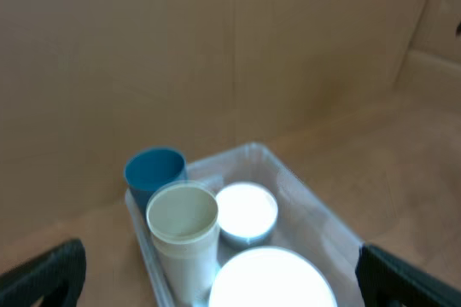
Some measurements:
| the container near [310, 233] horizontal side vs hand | right |
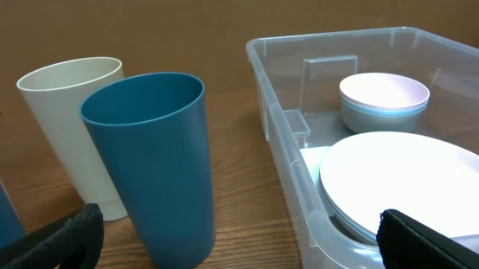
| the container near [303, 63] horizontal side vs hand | right |
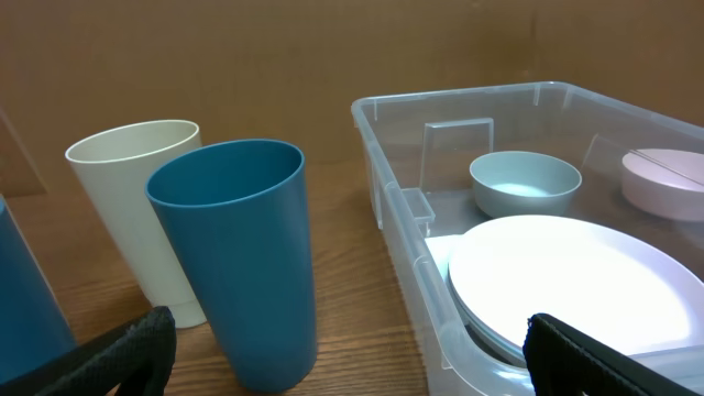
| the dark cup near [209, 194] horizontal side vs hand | left |
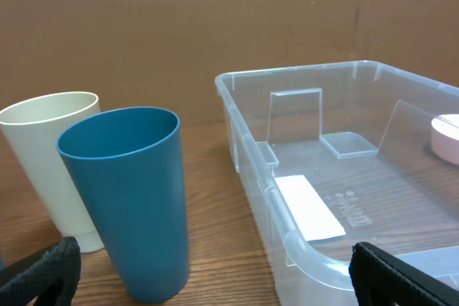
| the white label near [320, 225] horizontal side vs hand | right |
